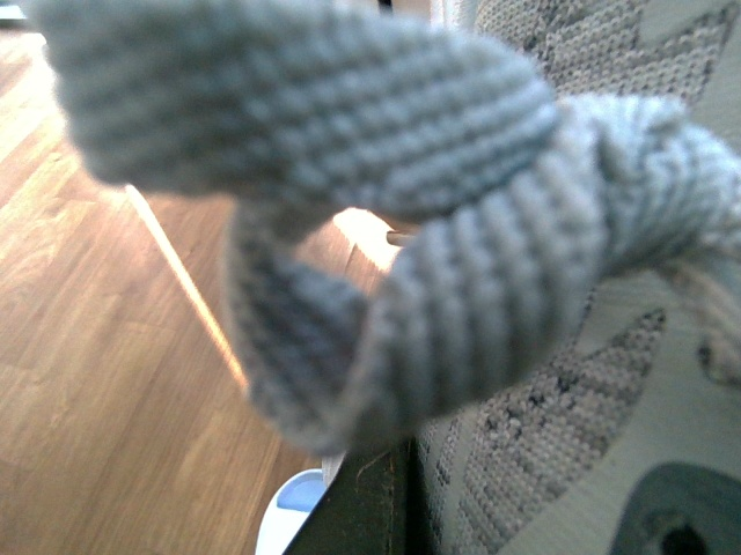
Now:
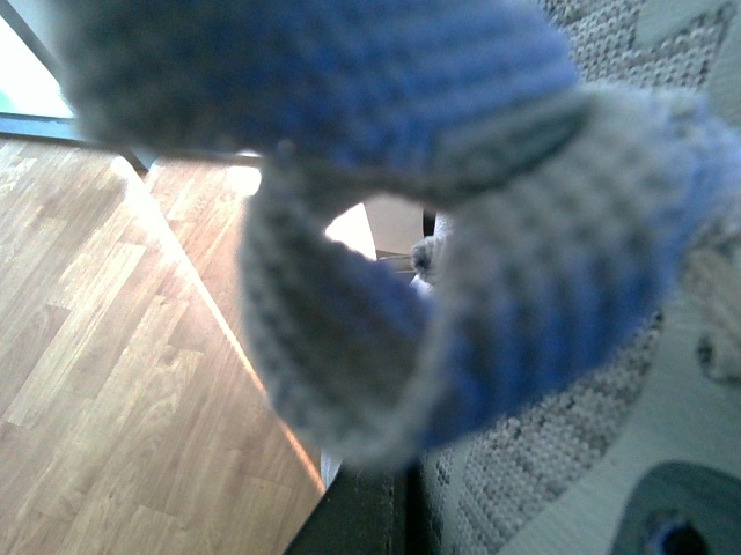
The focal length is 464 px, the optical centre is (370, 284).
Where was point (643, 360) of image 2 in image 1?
moved
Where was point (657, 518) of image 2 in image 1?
on the gripper
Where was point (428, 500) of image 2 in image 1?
on the gripper
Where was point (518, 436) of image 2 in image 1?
moved
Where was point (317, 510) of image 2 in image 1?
on the gripper
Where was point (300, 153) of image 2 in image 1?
moved
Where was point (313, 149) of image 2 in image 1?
moved
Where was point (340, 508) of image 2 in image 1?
on the gripper
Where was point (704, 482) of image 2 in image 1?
on the gripper
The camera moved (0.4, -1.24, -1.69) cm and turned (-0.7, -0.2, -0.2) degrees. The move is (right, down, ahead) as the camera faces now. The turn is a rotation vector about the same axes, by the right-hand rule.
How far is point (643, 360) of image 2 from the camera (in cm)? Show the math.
Match in image 1: it moved, so can't triangulate
Depth ≈ 6.5 cm
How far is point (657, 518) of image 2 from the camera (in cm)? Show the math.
Match in image 1: it moves with the camera, so can't triangulate
Depth ≈ 5.8 cm
